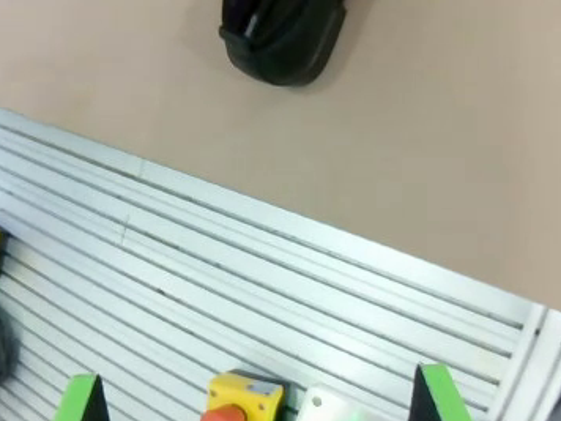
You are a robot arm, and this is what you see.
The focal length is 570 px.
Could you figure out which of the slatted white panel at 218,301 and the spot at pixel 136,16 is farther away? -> The farther one is the slatted white panel at 218,301.
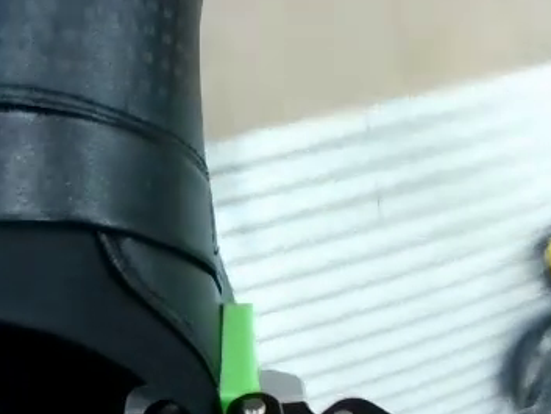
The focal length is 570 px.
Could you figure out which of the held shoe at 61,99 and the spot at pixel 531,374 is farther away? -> The farther one is the spot at pixel 531,374.
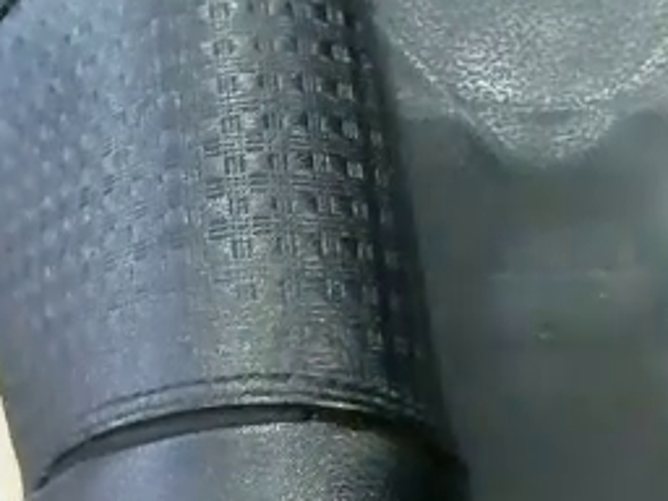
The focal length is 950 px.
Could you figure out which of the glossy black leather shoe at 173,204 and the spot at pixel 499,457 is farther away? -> The farther one is the spot at pixel 499,457.
